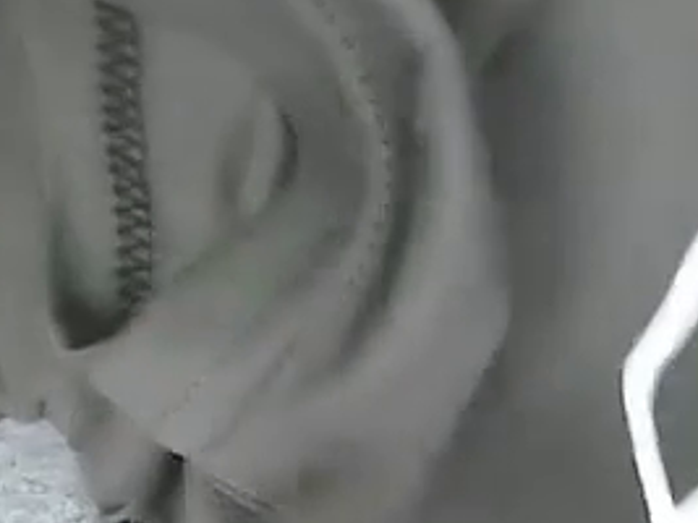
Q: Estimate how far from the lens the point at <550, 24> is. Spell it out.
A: Six inches.
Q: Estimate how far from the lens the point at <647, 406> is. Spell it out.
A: Seven inches.
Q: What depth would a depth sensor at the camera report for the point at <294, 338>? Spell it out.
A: Six inches.
